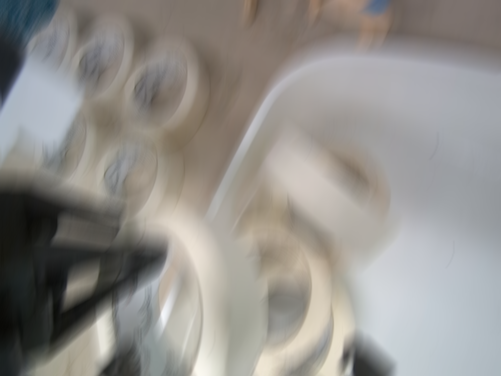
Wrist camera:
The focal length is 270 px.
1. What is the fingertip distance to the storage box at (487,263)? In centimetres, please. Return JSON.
{"value_cm": 28.9}
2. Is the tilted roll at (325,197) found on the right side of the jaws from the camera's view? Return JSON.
{"value": true}
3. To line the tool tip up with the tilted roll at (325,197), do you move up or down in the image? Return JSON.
{"value": "up"}
